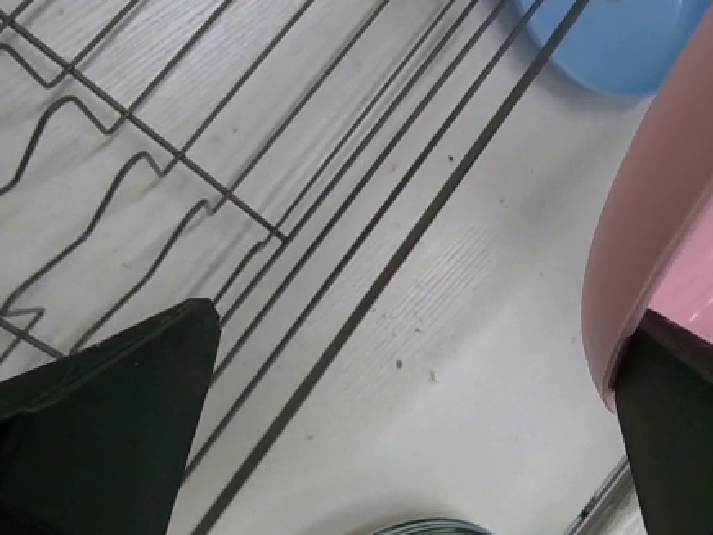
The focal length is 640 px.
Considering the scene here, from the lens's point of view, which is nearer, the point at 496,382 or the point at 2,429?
the point at 2,429

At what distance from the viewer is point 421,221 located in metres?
0.409

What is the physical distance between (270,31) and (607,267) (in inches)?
11.51

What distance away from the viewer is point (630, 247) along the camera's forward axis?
0.108 metres

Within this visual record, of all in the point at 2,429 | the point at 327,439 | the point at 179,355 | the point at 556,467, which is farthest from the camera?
the point at 556,467

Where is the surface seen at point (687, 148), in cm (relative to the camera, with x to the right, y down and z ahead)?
(5.1, -1.8, 9.3)

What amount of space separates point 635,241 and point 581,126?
0.375m

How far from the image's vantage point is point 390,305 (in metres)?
0.408

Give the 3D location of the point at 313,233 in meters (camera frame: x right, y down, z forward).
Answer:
(-0.025, -0.021, 0.383)

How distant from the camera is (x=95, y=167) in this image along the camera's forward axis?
0.336 m

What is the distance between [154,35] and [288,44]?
0.071 meters

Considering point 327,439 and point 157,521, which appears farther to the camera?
point 327,439

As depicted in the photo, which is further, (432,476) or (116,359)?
(432,476)

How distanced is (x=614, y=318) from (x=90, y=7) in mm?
308

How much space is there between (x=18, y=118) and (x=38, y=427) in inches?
10.81

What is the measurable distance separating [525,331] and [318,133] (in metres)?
0.204

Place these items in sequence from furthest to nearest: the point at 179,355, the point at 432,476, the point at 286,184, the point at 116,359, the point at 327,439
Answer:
the point at 432,476, the point at 327,439, the point at 286,184, the point at 179,355, the point at 116,359

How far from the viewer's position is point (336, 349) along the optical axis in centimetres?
39.6

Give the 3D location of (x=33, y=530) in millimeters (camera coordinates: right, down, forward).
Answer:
(-42, 35, 90)

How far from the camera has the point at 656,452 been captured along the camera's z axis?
0.360 ft

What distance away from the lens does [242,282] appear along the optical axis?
0.371m

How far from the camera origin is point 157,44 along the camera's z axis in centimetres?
33.8

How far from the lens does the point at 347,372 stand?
40.3 cm
